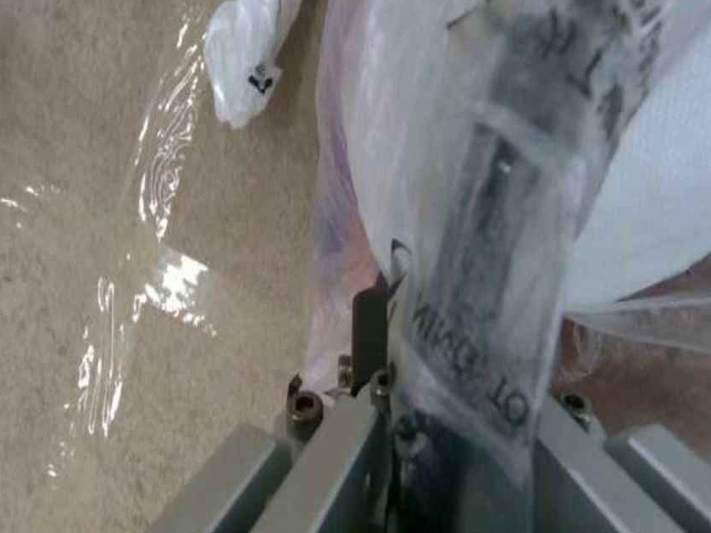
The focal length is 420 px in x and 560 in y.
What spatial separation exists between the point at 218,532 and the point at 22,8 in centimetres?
39.9

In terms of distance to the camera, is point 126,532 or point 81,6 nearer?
point 81,6

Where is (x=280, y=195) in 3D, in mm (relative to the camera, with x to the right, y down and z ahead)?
(-62, -44, 346)

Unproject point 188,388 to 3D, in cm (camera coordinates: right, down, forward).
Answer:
(-14.4, 7.9, 35.9)

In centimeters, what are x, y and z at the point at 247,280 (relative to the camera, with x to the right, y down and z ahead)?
(-9.1, 0.9, 35.2)

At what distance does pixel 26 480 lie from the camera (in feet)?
1.197

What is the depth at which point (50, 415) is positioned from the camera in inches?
14.14

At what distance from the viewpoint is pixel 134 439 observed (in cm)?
36.2

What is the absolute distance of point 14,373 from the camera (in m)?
0.356

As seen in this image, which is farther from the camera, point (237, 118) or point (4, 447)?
point (4, 447)

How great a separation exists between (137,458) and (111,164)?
19.0 centimetres

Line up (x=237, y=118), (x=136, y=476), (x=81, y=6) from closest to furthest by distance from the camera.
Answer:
(x=237, y=118) → (x=81, y=6) → (x=136, y=476)

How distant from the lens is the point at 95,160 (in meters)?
0.340

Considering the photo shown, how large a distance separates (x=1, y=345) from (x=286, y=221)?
0.832ft

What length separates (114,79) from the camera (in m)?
0.334

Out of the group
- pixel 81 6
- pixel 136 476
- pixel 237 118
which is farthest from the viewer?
pixel 136 476

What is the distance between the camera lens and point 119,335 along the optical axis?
35.3 cm

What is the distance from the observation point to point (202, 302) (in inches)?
13.89

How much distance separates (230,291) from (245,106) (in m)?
0.122

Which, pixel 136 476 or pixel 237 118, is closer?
pixel 237 118

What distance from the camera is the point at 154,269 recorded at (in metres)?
0.349

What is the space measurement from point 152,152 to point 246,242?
3.61 inches

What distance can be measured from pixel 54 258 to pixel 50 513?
0.565 ft
